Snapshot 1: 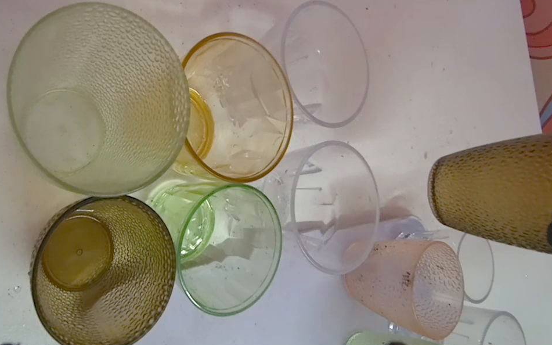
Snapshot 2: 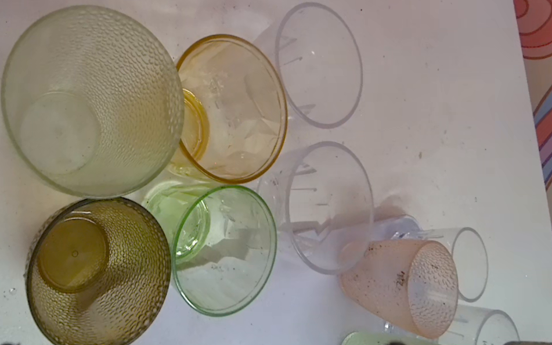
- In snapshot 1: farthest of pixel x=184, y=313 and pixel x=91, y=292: pixel x=184, y=313
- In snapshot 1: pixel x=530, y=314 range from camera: 66.8 cm
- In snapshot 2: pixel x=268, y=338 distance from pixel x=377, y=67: 29.5 cm
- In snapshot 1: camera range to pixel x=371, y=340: 40.9 cm
